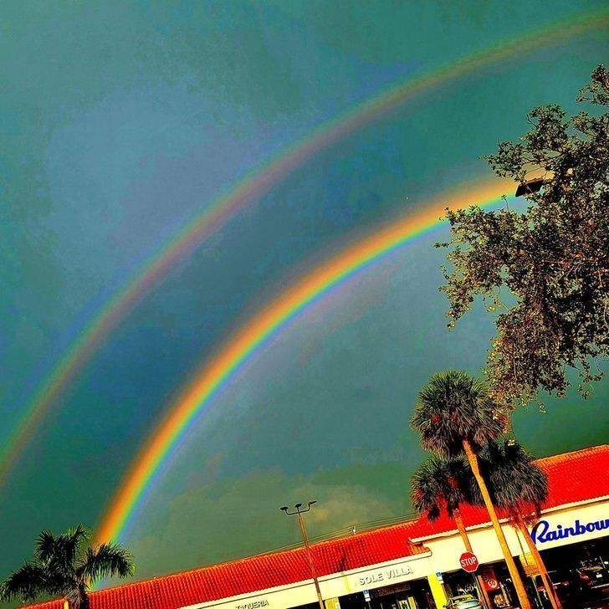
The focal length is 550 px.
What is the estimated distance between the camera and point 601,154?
43.6 feet

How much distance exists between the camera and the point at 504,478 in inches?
1373

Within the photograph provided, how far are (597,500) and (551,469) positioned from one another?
794 centimetres

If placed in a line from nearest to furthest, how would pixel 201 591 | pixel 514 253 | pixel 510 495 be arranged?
1. pixel 514 253
2. pixel 510 495
3. pixel 201 591

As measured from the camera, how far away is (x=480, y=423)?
29.9 m

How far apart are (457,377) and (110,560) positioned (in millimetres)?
21249

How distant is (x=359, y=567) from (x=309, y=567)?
4.65 metres

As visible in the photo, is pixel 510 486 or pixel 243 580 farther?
pixel 243 580

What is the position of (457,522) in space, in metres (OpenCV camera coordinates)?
(10.40, 14.84, 37.22)

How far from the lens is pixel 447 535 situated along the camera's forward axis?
4322cm

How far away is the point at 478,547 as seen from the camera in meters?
42.8

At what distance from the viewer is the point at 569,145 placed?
14.0 meters

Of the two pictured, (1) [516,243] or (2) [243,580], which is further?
(2) [243,580]

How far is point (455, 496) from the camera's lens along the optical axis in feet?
119

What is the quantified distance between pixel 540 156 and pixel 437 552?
37.3m

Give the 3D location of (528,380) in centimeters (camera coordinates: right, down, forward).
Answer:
(674, 228, 1645)

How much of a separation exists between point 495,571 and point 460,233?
38.7 m

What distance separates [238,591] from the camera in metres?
43.7

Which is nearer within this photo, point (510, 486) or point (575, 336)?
point (575, 336)

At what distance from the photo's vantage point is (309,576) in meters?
44.0

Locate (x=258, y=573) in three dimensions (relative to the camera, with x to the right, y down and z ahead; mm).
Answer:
(-3863, 22789, 46312)

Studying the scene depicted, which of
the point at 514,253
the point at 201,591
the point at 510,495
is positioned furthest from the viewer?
the point at 201,591

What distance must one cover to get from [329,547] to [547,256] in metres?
41.3
